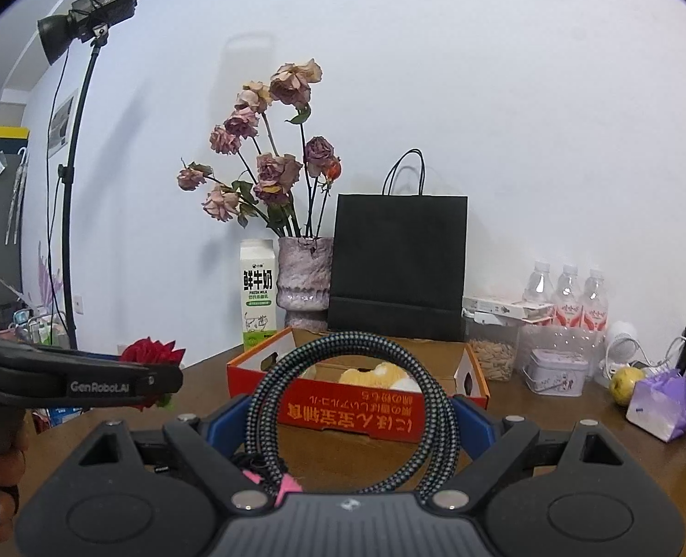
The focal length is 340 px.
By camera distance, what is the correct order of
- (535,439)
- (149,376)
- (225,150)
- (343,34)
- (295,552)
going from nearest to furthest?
(295,552) → (535,439) → (149,376) → (225,150) → (343,34)

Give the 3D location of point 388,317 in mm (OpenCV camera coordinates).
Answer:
(82, 71, 617)

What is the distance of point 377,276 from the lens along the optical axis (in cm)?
62.3

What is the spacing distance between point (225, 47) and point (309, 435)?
1.092 metres

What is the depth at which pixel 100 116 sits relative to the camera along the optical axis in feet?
3.724

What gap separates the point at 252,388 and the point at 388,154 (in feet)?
1.802

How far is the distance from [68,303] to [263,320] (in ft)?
1.744

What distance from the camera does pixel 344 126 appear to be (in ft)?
2.417

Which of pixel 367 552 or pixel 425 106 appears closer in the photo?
pixel 367 552

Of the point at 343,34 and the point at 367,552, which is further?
the point at 343,34

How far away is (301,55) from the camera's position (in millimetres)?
763

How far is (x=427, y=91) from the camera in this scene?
0.660 metres

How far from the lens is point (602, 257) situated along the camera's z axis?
54.8cm

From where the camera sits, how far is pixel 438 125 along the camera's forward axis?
66.0 cm

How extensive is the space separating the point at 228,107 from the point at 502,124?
0.717 metres

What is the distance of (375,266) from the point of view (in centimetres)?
62.4

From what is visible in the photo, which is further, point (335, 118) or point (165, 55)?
point (165, 55)

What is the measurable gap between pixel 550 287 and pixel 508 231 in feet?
0.462

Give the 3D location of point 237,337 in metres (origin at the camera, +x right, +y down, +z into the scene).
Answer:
(-0.290, 0.156, 0.895)

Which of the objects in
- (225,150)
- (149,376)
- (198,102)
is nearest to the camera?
(149,376)

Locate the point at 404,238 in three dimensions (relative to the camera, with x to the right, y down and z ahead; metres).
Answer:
(0.109, -0.072, 0.599)

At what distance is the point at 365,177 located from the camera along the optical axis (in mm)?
729

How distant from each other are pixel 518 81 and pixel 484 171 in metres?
0.238
